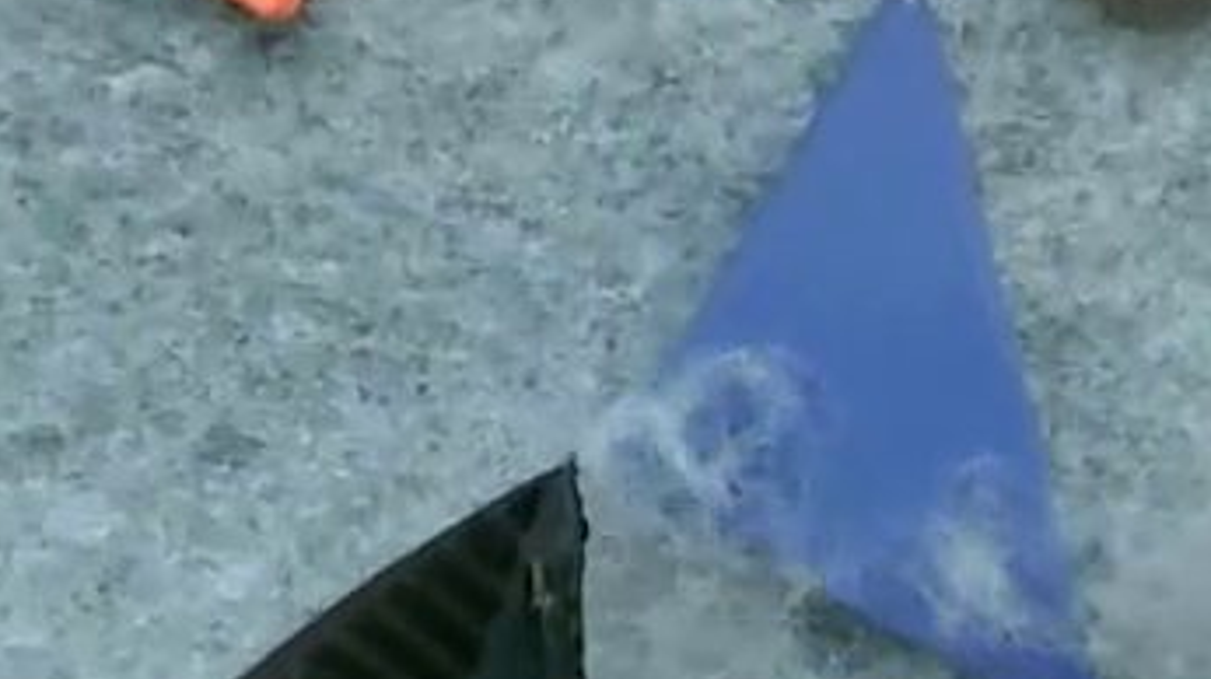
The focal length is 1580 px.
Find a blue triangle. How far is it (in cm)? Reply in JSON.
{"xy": [848, 369], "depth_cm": 13.0}
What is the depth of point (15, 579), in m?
0.145
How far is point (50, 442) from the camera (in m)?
0.141
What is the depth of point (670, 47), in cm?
12.9
